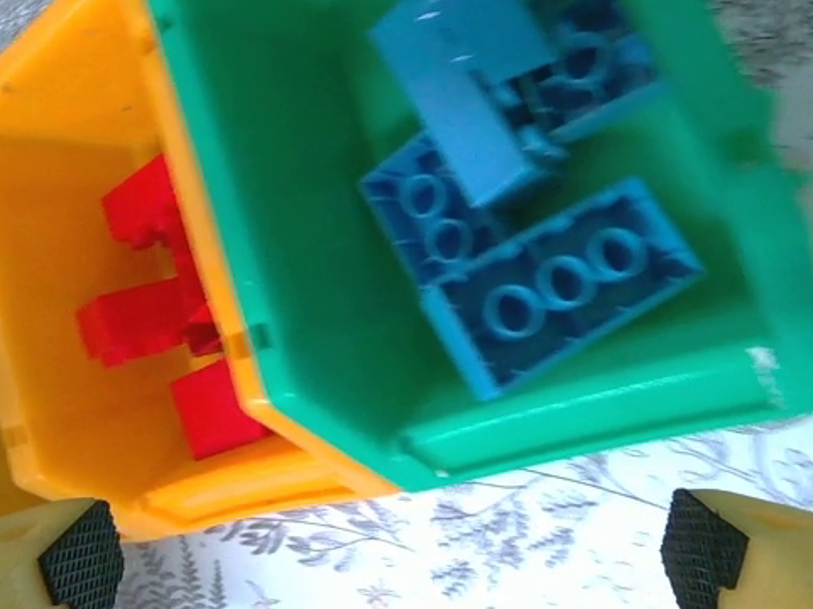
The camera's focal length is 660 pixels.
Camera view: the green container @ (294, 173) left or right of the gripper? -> Left, I think.
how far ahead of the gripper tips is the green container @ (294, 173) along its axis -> Approx. 4.5 inches.
